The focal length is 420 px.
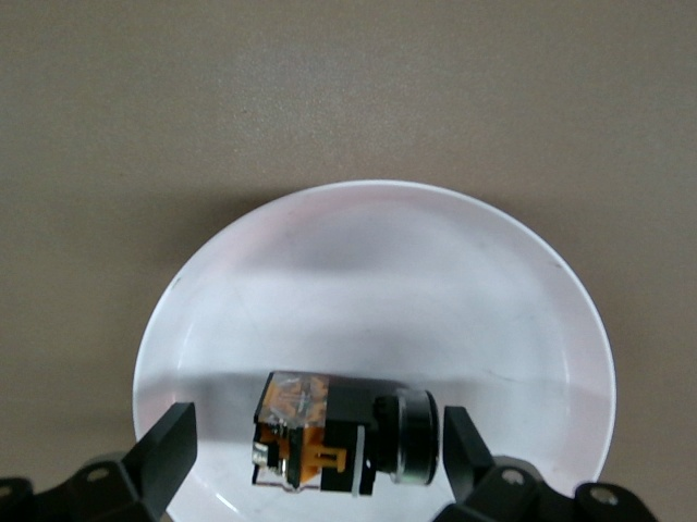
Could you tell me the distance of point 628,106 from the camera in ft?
0.513

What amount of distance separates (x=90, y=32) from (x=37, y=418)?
0.533 ft

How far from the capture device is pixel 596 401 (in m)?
0.162

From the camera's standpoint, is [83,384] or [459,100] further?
[83,384]

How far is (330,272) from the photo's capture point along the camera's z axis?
16.8 cm

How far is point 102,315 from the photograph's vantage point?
0.175 meters

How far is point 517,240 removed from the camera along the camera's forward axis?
0.151 m

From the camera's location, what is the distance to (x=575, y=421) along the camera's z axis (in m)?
0.169

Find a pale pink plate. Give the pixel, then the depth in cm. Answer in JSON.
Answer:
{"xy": [382, 282], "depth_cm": 16.9}

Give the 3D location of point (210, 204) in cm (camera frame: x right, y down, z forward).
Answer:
(-5.5, -2.3, 16.6)

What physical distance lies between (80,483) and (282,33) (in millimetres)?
152

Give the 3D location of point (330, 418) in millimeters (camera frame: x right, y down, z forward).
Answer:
(-7, 54, 145)

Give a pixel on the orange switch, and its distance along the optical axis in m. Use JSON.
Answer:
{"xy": [343, 439], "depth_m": 0.144}

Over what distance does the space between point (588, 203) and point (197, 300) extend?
0.518 feet

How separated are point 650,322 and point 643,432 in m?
0.050

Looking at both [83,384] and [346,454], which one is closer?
[346,454]

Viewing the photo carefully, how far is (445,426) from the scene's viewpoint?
14.1 cm

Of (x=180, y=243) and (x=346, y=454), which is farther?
(x=180, y=243)

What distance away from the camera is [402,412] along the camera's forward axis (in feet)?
0.509
